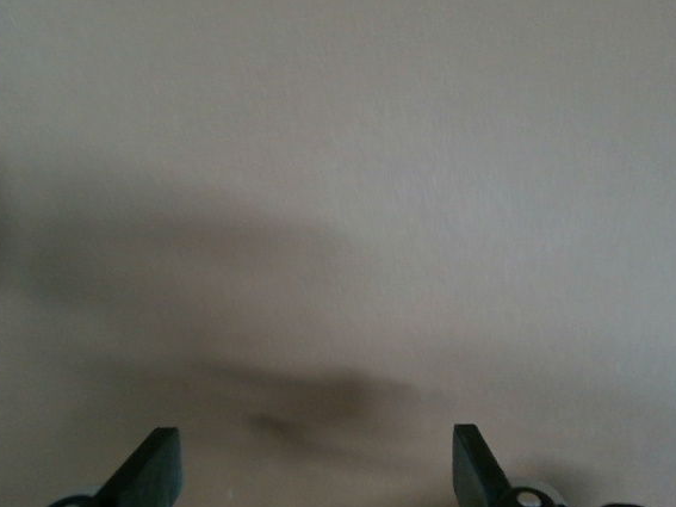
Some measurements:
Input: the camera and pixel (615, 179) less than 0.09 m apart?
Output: no
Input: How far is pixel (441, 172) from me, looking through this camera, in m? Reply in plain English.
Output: I'd say 0.187 m.
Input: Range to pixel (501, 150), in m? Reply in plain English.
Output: Around 0.188 m.
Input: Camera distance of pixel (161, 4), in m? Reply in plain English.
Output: 0.171 m, roughly.
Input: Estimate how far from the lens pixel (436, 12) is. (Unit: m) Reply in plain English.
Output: The camera is 0.181 m from pixel (436, 12).
